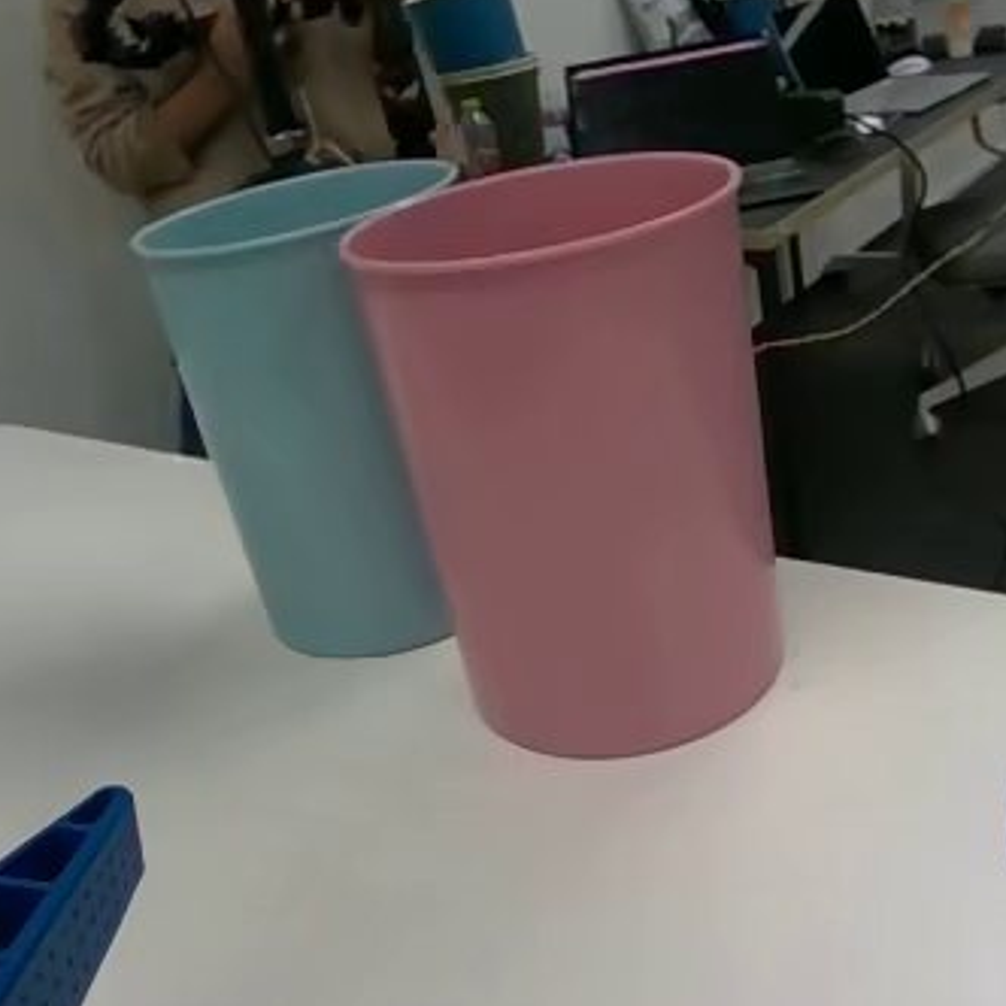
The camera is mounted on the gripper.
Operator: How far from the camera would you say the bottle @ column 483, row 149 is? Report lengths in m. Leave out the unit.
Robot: 1.498
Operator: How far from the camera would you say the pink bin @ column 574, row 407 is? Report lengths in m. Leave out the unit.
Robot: 0.431
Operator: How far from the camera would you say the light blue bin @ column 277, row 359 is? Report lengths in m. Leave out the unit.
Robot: 0.536
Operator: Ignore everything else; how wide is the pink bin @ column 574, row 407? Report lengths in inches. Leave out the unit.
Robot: 5.5
